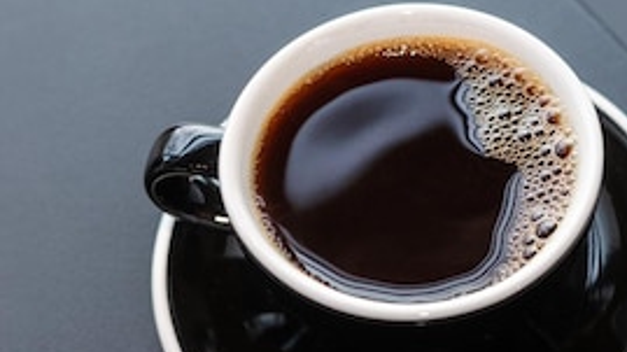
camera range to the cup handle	685 millimeters
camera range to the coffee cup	693 millimeters
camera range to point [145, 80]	768 millimeters
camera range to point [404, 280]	668 millimeters
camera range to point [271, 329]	699 millimeters
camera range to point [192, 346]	698 millimeters
